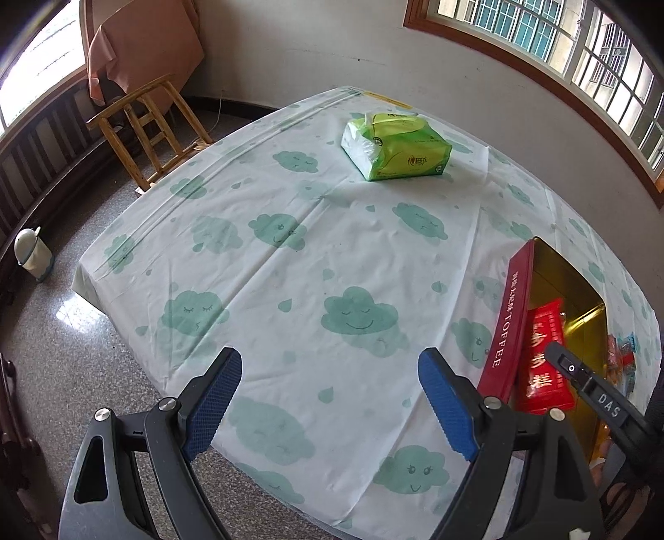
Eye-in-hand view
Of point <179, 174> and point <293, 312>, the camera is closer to point <293, 312>.
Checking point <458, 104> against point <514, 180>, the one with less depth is point <514, 180>.
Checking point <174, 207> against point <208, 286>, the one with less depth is point <208, 286>.
